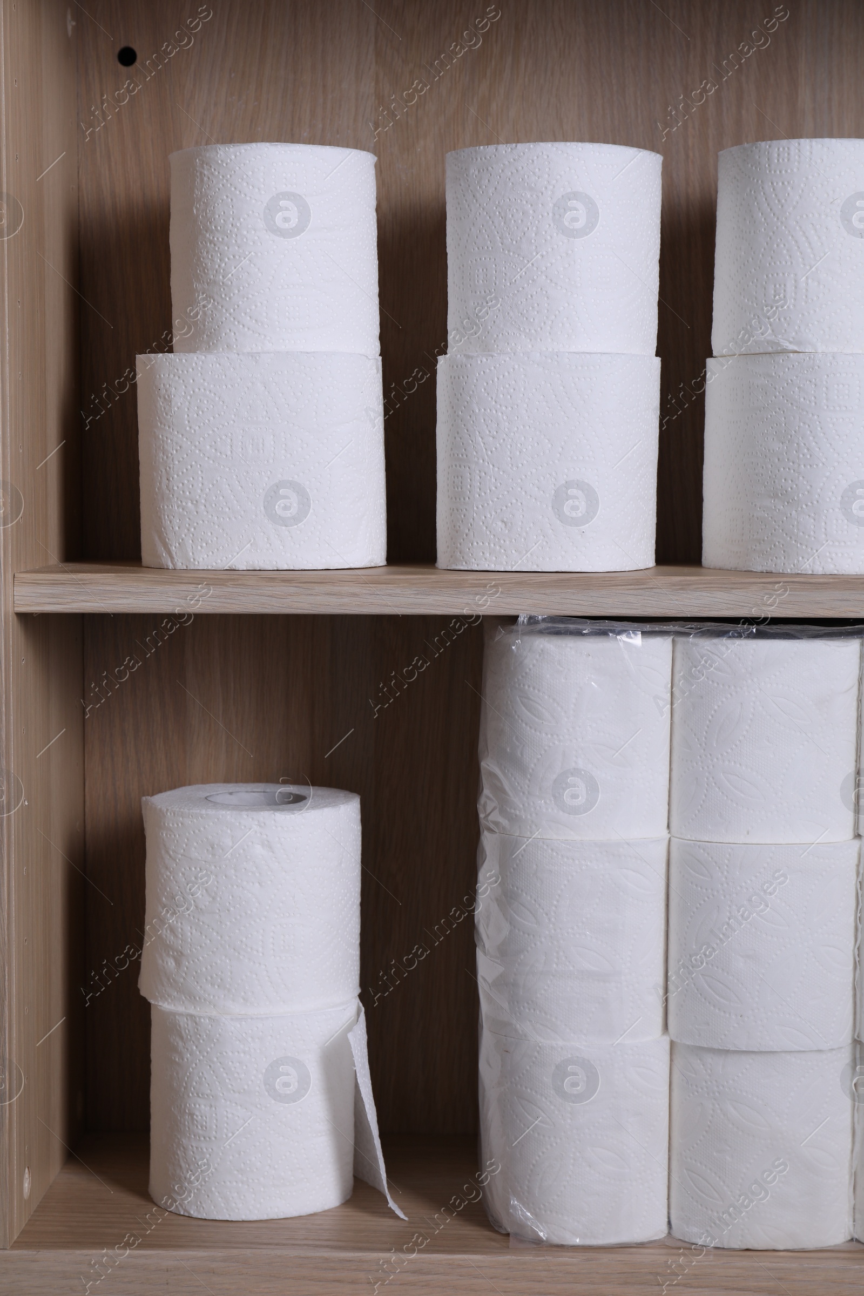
Judging by the image, how wide do you think the stack of toilet paper rolls at <575, 932> is? Use inches. -> approx. 3.3 inches
How much is the width of the toilet paper roll at <261, 461>? Use inches. -> approx. 4.3 inches
Give an estimate of the overall length of the stack of toilet paper rolls at <575, 932>. Use inches. -> approx. 10.9 inches
